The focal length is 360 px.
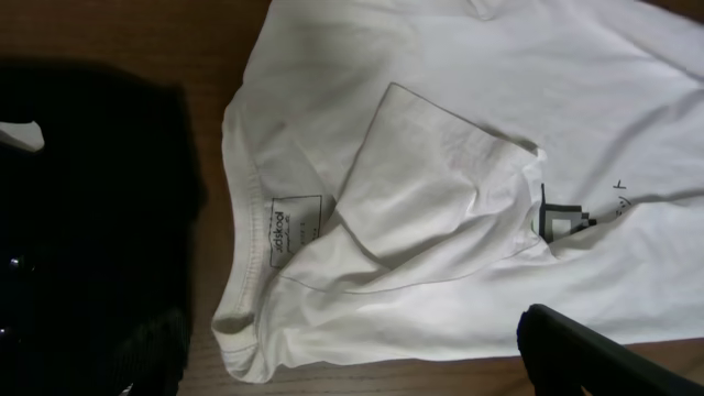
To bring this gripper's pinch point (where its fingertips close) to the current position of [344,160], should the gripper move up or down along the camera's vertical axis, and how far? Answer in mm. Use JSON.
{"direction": "up", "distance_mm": 64}

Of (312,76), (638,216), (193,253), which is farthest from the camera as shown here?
(638,216)

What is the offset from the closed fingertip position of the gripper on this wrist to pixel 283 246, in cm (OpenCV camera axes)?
(-5.3, 0.3, 17.6)

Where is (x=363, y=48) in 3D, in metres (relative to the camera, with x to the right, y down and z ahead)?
(0.008, -0.125, 0.298)

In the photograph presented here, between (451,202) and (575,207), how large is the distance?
4.67 inches

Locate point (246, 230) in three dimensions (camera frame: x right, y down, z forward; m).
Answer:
(-0.081, 0.024, 0.268)

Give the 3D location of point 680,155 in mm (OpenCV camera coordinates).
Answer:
(315, -41, 341)

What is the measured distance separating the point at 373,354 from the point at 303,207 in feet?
0.41

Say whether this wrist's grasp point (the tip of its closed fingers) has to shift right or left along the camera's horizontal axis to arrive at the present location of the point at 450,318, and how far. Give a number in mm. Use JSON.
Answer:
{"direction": "right", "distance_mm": 78}

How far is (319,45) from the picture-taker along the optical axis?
0.29m

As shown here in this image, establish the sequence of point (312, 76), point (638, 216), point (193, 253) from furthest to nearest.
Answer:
1. point (638, 216)
2. point (312, 76)
3. point (193, 253)

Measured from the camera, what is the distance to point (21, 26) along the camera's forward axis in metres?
0.26

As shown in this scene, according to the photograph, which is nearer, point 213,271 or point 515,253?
point 213,271

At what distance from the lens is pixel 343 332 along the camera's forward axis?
10.72 inches

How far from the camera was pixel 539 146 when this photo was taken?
31.7 cm

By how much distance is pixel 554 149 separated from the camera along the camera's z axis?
0.32m

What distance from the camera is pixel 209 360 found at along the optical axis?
25.5 centimetres

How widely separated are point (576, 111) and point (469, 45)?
0.12 meters

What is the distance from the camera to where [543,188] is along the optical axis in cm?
31.3

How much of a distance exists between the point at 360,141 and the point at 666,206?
29.5 centimetres

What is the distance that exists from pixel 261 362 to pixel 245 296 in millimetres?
50

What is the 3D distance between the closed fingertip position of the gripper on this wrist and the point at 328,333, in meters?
0.19

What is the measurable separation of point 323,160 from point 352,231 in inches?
2.39

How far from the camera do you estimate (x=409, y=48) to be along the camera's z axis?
1.002 feet

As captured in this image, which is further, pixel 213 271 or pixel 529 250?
pixel 529 250

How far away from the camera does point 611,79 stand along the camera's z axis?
33.7cm

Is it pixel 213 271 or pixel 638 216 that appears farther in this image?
pixel 638 216
